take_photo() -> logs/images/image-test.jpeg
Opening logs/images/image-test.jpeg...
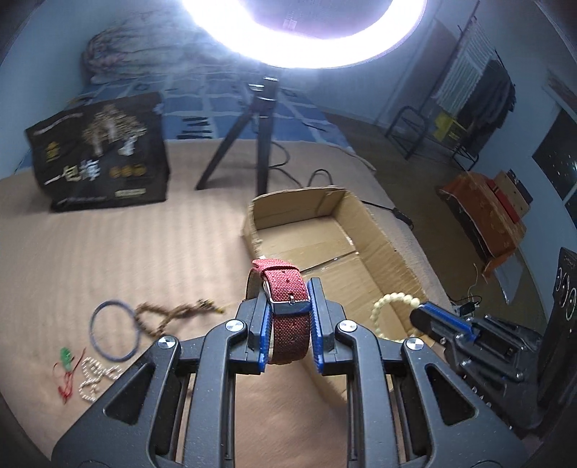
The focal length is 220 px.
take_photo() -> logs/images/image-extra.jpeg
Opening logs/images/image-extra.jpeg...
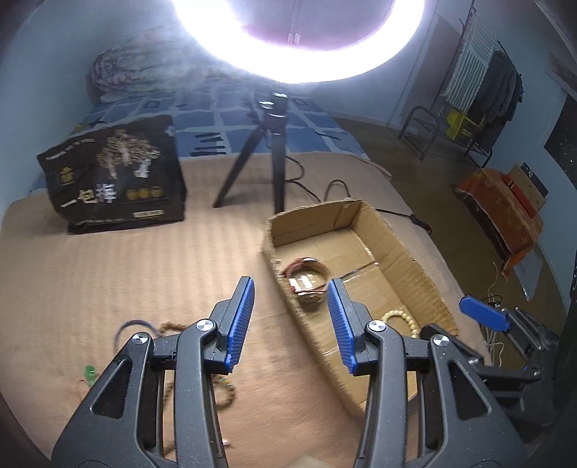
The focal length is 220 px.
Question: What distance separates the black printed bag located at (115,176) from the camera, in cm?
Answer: 23 centimetres, roughly.

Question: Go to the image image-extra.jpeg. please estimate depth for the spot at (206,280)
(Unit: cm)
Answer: Maybe 27 centimetres.

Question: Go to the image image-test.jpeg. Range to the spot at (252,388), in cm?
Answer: Maybe 19 centimetres.

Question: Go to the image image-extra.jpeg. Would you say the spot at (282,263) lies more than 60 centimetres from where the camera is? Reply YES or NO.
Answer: NO

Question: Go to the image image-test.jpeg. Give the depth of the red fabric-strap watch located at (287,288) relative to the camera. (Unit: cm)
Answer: About 10 centimetres.

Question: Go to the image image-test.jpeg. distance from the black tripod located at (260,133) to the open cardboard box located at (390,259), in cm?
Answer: I get 24 centimetres.

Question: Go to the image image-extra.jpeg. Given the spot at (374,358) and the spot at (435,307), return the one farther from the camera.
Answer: The spot at (435,307) is the more distant one.

